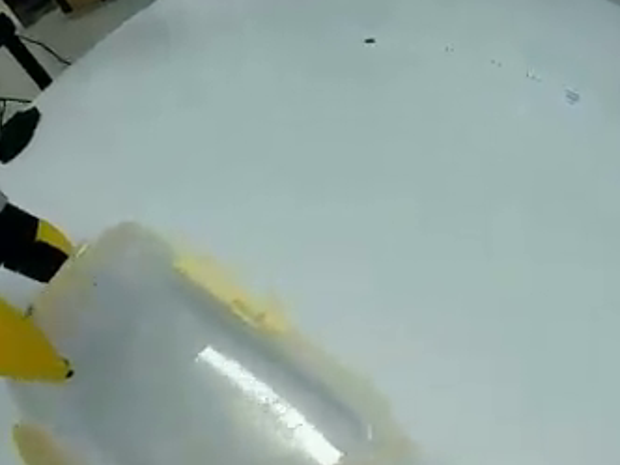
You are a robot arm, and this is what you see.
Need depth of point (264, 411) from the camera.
6.2 in
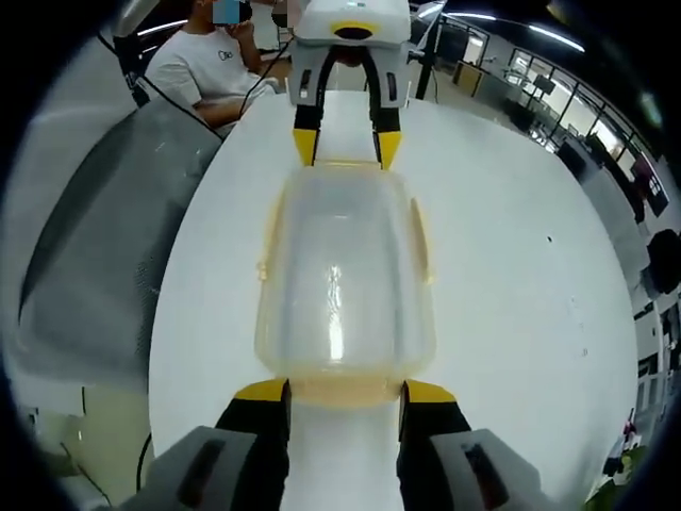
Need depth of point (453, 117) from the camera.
17.6 in
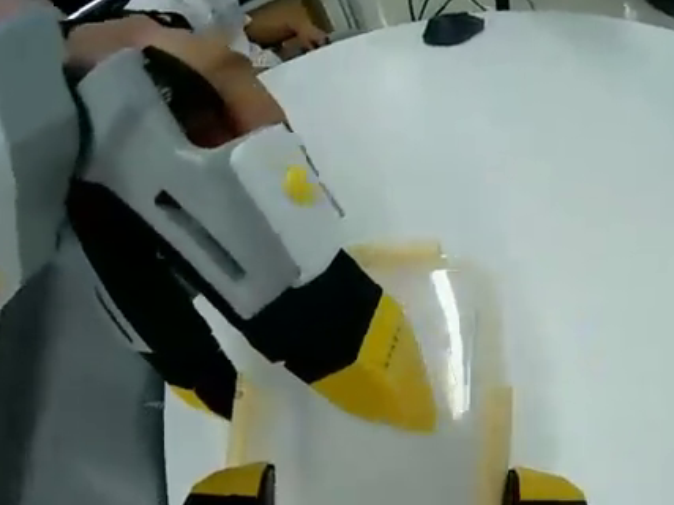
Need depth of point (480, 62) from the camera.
12.9 in
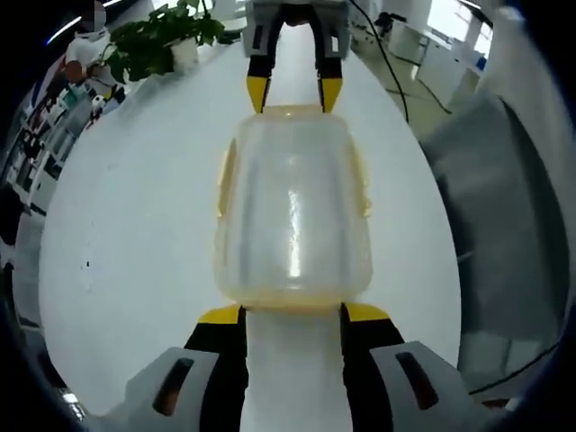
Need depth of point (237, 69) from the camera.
14.0 in
